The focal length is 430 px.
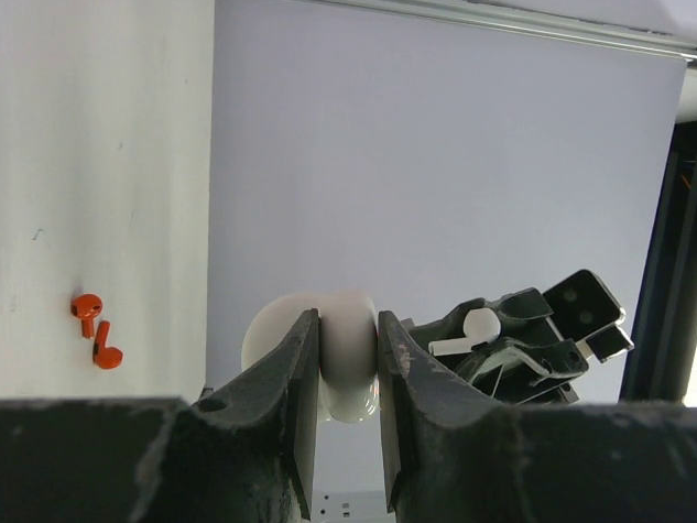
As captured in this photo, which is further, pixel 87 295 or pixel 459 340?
pixel 87 295

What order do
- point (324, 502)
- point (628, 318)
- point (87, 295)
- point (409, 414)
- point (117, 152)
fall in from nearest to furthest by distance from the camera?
point (409, 414) < point (87, 295) < point (117, 152) < point (324, 502) < point (628, 318)

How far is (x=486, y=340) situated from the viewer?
183 mm

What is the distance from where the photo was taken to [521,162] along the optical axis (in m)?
0.842

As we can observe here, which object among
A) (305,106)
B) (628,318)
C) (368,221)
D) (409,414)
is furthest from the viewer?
(628,318)

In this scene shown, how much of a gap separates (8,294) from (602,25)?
3.263 feet

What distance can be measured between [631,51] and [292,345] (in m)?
1.021

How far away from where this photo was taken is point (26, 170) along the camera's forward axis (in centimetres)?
20.0

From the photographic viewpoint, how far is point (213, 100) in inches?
28.75

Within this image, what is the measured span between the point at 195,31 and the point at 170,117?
167 millimetres

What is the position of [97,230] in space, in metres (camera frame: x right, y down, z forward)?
(-0.164, -0.020, 0.281)

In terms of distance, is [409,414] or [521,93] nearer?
[409,414]

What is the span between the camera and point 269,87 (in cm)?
74.5

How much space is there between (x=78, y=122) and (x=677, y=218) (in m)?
2.752

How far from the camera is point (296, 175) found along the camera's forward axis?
778mm

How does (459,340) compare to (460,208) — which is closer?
(459,340)

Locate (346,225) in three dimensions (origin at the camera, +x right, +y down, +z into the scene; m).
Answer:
(-0.004, -0.068, 0.808)

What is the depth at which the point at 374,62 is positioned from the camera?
766 mm

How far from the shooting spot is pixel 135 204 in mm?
351

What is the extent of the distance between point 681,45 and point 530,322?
0.919 m

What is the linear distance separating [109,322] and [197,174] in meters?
0.338

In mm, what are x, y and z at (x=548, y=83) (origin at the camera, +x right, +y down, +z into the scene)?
(390, -348, 823)

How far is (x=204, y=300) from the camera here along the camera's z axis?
0.710 metres
